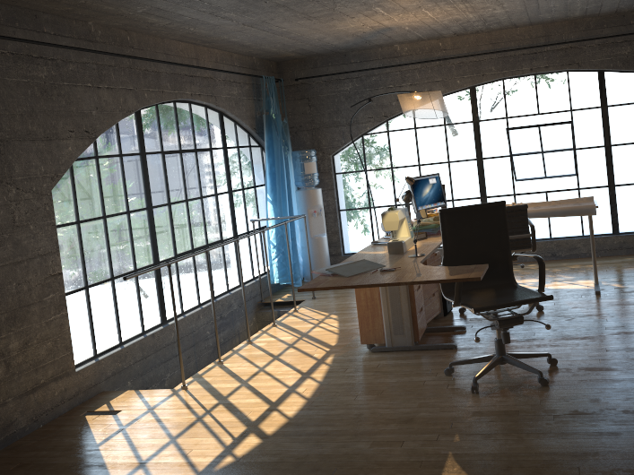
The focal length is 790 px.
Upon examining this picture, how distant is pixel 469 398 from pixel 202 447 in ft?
4.75

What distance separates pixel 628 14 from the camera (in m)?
7.83

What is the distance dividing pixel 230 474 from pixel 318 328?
2837 mm

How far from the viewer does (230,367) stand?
5.67 metres

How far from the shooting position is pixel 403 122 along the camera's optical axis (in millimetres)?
24850

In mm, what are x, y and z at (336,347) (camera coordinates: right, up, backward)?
(148, -802, -5858)

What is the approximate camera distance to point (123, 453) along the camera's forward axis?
423 centimetres

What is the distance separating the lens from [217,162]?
34.8 meters

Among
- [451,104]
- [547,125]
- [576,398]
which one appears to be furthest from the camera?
[451,104]

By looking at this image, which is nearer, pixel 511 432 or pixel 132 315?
pixel 511 432

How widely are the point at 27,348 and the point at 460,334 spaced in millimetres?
2901

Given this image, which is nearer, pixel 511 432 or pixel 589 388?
pixel 511 432

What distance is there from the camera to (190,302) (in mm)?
26056

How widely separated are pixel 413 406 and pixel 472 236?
3.64 feet

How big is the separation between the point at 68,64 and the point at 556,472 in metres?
3.97

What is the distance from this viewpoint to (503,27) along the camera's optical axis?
26.4 feet

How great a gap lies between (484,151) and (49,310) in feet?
60.7

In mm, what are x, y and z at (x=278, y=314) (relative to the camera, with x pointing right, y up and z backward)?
(-375, -753, -7912)

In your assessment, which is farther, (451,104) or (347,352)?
(451,104)

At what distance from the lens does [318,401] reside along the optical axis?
15.3 ft

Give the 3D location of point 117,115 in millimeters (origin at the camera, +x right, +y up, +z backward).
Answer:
(-1458, 898, -5853)

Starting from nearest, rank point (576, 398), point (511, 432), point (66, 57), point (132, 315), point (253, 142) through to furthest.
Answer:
1. point (511, 432)
2. point (576, 398)
3. point (66, 57)
4. point (132, 315)
5. point (253, 142)

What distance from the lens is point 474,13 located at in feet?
22.8
